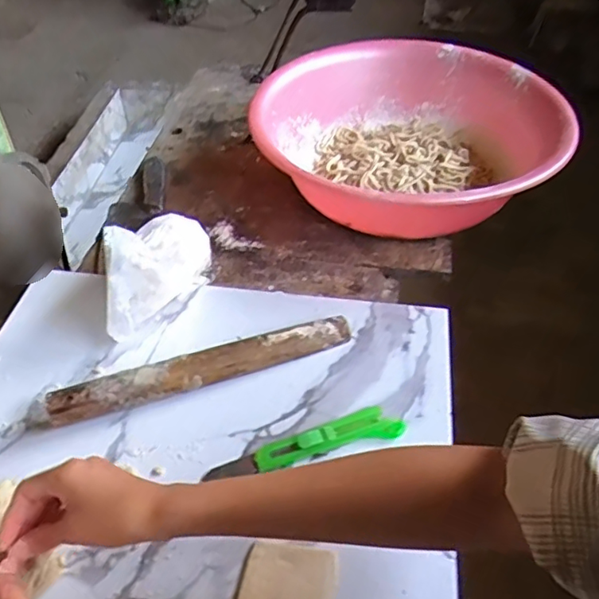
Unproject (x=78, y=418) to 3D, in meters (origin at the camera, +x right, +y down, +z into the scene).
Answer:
(-0.208, 0.111, 0.538)

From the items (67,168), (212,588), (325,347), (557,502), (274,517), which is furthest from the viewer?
(67,168)

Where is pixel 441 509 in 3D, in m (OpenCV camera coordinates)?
(0.087, 0.129, 0.354)

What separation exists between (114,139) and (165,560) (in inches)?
85.16

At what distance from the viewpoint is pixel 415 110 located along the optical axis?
91.7cm

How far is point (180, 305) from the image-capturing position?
25.98 inches

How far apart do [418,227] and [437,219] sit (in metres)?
0.033

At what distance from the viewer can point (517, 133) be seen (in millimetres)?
923

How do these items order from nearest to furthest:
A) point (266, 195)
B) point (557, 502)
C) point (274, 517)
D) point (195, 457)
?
point (557, 502) < point (274, 517) < point (195, 457) < point (266, 195)

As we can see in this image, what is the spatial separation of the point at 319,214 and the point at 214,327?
0.747 ft

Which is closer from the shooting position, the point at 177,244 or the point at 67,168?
the point at 177,244

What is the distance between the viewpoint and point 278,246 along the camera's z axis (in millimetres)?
744

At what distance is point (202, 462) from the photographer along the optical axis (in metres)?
0.531

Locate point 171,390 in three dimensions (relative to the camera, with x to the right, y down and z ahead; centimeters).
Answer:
(-12.5, 8.9, 55.7)

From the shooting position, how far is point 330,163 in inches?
32.84

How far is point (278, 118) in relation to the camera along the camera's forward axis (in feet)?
2.623

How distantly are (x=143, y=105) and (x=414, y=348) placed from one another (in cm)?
205.5

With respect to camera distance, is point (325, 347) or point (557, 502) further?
point (325, 347)

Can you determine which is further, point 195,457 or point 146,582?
point 195,457

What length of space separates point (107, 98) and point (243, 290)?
6.710 ft

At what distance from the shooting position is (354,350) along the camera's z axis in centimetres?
61.5

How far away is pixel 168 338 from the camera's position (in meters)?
0.629

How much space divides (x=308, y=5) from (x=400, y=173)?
262 mm
